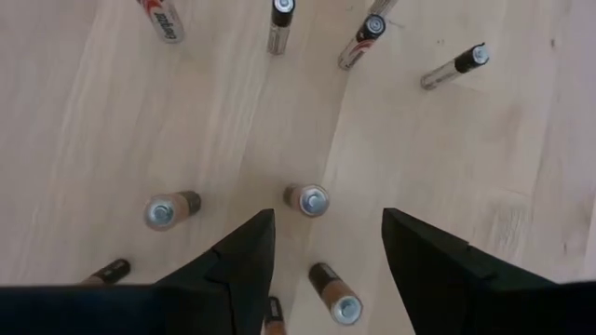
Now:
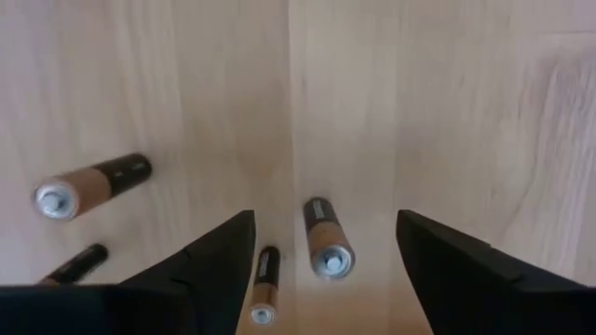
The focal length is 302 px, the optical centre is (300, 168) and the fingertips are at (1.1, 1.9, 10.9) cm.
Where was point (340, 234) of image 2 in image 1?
[354, 290]
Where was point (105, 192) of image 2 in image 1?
[187, 212]
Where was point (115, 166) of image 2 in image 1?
[190, 196]
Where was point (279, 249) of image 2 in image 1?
[281, 302]
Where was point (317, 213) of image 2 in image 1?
[329, 273]
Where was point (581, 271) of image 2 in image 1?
out of view
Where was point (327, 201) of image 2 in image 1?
[330, 267]
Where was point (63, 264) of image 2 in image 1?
[102, 270]
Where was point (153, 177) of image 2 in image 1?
[198, 213]
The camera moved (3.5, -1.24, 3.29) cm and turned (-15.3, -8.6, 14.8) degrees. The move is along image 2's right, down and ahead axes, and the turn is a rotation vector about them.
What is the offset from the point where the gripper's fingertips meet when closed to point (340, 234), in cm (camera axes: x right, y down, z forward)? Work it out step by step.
In image 1: (354, 290)
Lens distortion: small
Corrected for the turn = (354, 290) rotated by (15.3, 8.6, -14.8) degrees = (416, 185)
Disparity in x = 416 - 340 = 76 px
Pixels from centre = 416 - 300 = 116 px
Depth = (focal length * move right - pixels from centre * move ahead) / disparity = (302 * 3.5 - 116 * 3.29) / 76 = (1057 - 381.64) / 76 = 675.36 / 76 = 8.9 cm
Right of the camera = (x - centre x) * depth / focal length = (340 - 300) * 8.9 / 302 = 1.2 cm
Down from the camera = (y - centre y) * depth / focal length = (234 - 168) * 8.9 / 302 = 1.9 cm
Offset = (right, down, depth) - fingertips = (1.2, 1.9, 8.9) - (1.1, 1.9, 10.9) = (0.1, 0.0, -2.0) cm
Between the fingers? yes
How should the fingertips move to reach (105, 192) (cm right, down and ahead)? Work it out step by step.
In image 1: (187, 212)
Lens distortion: small
Corrected for the turn = (187, 212) rotated by (15.3, 8.6, -14.8) degrees = (241, 152)
Disparity in x = 241 - 105 = 136 px
Pixels from centre = 241 - 300 = -59 px
Depth = (focal length * move right - pixels from centre * move ahead) / disparity = (302 * 3.5 - (-59) * 3.29) / 136 = (1057 - (-194.11)) / 136 = 1251.11 / 136 = 9.2 cm
Right of the camera = (x - centre x) * depth / focal length = (105 - 300) * 9.2 / 302 = -5.9 cm
Down from the camera = (y - centre y) * depth / focal length = (192 - 168) * 9.2 / 302 = 0.7 cm
Offset = (right, down, depth) - fingertips = (-5.9, 0.7, 9.2) - (1.1, 1.9, 10.9) = (-7.0, -1.2, -1.7) cm
Between the fingers? no
